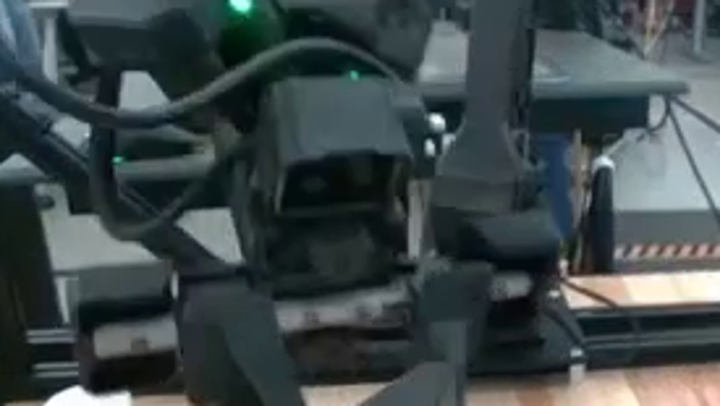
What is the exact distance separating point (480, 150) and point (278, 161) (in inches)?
11.51

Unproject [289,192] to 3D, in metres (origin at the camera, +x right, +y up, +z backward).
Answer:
(-0.023, 0.003, -0.318)

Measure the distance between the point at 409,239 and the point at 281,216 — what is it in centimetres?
5.9

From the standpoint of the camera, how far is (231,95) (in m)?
0.349

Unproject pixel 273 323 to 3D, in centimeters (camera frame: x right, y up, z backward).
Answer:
(-2.9, -4.3, -30.9)

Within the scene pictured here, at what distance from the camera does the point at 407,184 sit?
33.5cm

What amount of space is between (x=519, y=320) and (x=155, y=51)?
0.372 m

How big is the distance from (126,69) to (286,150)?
8.8cm

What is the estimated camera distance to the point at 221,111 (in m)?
0.356

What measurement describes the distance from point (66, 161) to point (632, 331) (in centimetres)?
43.3

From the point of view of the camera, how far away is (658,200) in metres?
3.445

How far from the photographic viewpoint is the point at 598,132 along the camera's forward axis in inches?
39.57

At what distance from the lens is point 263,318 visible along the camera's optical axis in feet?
1.011

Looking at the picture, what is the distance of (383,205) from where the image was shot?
336 mm

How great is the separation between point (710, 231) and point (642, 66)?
2.243 m

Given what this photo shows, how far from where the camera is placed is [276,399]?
0.302 meters

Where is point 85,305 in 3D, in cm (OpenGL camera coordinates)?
(-8.8, -3.4, -30.4)

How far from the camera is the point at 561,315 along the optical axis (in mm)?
656
